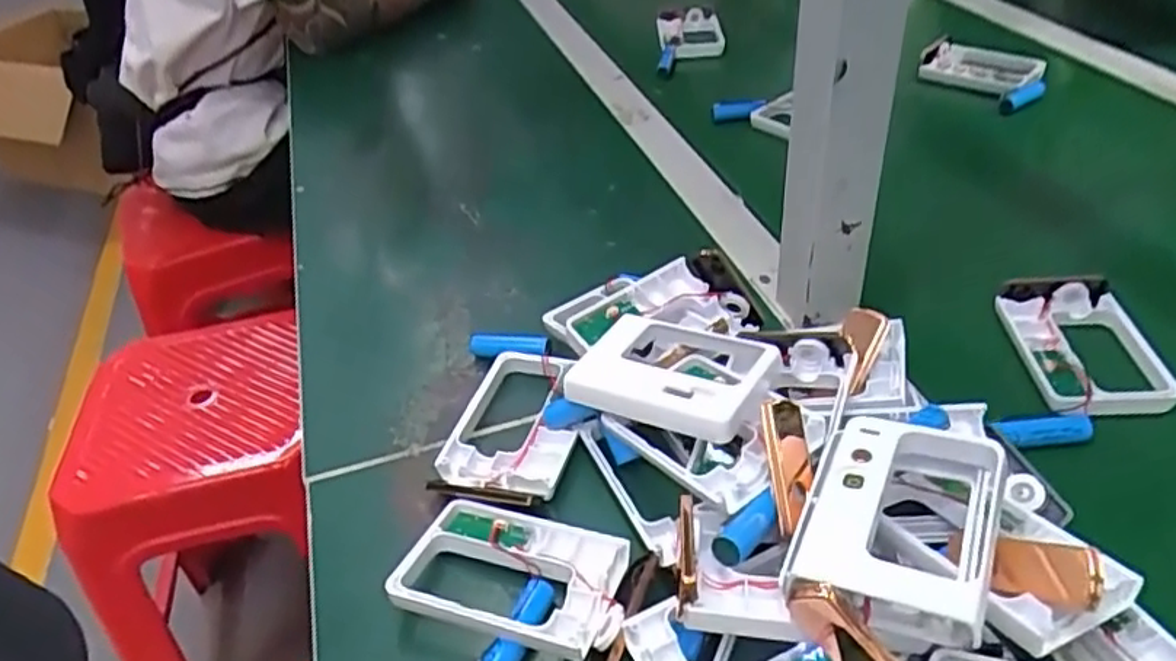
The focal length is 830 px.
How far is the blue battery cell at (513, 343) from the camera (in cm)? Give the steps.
Opposite edges: (468, 345), (548, 345)
True span ≈ 4.9 cm
Span in pixels = 548 - 468 = 80 px
Depth = focal length · true span / span in pixels = 830 · 4.9 / 80 = 50.8 cm
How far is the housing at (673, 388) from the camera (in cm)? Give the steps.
Opposite edges: (568, 370), (756, 416)
True span ≈ 9.8 cm
Span in pixels = √((756 - 568)² + (416 - 370)²) = 194 px
Depth = focal length · true span / span in pixels = 830 · 9.8 / 194 = 41.9 cm
